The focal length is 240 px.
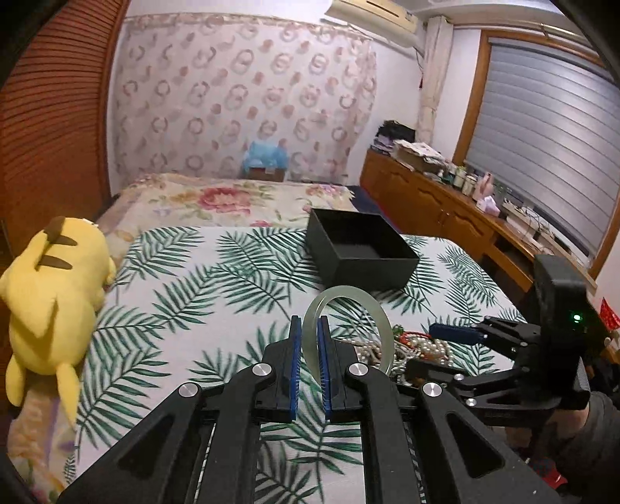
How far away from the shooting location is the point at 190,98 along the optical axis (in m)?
1.39

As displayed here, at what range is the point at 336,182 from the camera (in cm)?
222.5

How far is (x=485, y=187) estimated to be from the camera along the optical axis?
126.9 cm

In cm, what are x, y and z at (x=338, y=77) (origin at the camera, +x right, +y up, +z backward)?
(25.7, 164.0, -161.6)

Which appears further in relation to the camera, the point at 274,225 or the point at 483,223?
the point at 483,223

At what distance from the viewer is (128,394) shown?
0.14m

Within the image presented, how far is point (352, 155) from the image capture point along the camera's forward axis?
85.26 inches

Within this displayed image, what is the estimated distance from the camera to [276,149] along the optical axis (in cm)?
190.0

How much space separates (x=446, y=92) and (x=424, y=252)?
217.2 centimetres

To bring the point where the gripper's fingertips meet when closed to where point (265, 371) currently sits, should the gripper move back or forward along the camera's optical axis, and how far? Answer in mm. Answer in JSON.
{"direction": "back", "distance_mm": 55}

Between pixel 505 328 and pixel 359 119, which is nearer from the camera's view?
pixel 505 328

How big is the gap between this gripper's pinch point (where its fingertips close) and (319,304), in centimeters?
1.3

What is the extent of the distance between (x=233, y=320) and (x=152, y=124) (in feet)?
6.77

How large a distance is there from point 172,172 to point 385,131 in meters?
2.00

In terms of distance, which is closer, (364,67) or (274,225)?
(274,225)

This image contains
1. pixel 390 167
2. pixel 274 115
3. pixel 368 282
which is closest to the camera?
pixel 368 282

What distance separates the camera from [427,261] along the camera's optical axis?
42.0cm

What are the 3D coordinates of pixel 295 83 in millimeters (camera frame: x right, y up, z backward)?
(-120, 1517, -1592)

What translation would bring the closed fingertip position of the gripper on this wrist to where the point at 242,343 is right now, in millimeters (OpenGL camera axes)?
(-65, -43, -88)

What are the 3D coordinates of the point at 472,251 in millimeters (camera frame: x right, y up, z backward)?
(1006, 77, -1224)

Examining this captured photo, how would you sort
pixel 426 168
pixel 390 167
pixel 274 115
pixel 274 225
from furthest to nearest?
1. pixel 390 167
2. pixel 274 115
3. pixel 426 168
4. pixel 274 225

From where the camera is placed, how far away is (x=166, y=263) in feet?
0.92

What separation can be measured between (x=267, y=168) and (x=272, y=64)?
3.076 feet

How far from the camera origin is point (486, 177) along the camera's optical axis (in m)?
1.24

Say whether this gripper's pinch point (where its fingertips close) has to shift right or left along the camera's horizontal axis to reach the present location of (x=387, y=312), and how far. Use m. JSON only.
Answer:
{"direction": "right", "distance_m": 0.101}

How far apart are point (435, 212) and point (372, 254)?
1385 millimetres

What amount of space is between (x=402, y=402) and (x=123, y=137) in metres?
2.34
